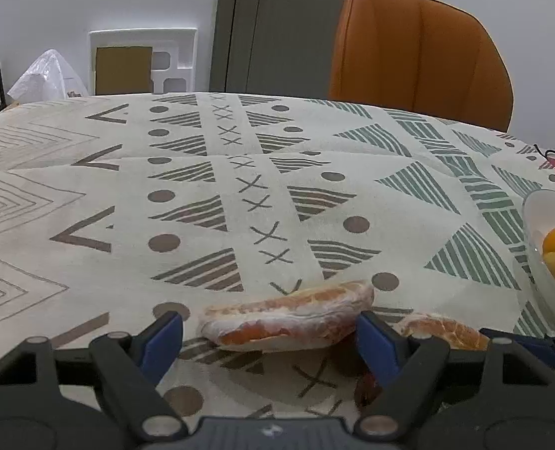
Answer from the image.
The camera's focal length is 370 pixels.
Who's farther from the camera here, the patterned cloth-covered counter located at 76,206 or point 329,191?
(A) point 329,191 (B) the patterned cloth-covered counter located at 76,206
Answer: A
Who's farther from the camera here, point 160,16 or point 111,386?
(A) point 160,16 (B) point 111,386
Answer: A
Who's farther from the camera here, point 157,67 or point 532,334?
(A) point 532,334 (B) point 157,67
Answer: B
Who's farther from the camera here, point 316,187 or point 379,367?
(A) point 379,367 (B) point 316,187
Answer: B
